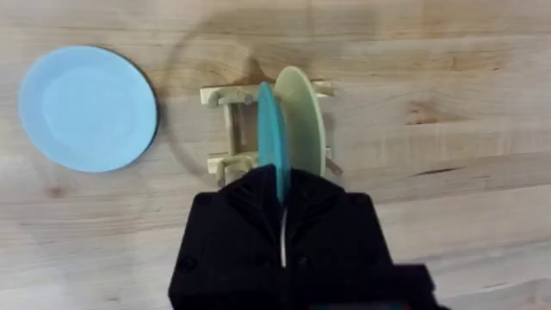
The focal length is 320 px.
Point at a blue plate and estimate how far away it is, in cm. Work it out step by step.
Pixel: (89, 108)
Edges: (88, 46), (88, 171)
Size in pixels = 171 - 46 = 125 px
True size ≈ 11.4 cm
Distance from the camera = focal length * true size / size in pixels = 320 * 11.4 / 125 = 29.2 cm
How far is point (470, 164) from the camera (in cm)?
37.6
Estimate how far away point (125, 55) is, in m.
0.287
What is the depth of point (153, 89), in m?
0.297
